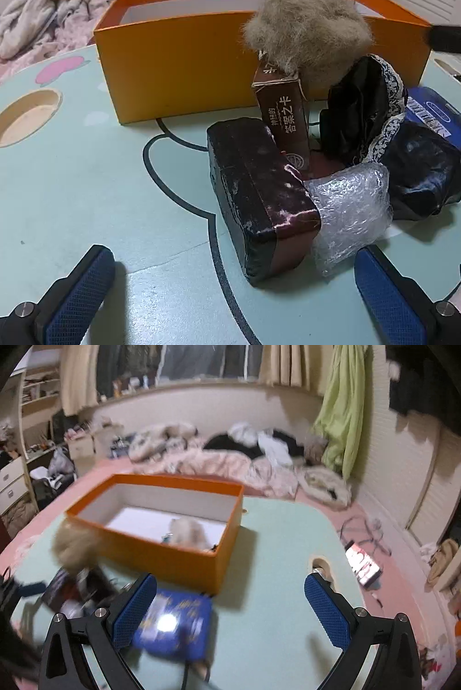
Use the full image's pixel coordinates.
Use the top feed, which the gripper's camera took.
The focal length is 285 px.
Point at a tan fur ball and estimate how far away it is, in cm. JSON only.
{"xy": [306, 28], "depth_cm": 9.7}
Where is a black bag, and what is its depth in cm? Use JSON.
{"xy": [426, 170], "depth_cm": 10.1}
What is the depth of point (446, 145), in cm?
10.5
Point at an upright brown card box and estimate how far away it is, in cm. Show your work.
Location: (284, 116)
Endpoints: (262, 118), (306, 104)
Size in the image = sqrt((306 - 262)^2 + (118 - 104)^2) = 46 px
True size ≈ 2.0 cm
Depth = focal length * true size / size in the image = 285 * 2.0 / 46 = 12.4 cm
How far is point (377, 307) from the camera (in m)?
0.08
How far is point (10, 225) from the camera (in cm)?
12.3
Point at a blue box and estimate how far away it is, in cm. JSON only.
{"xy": [442, 116], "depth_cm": 15.3}
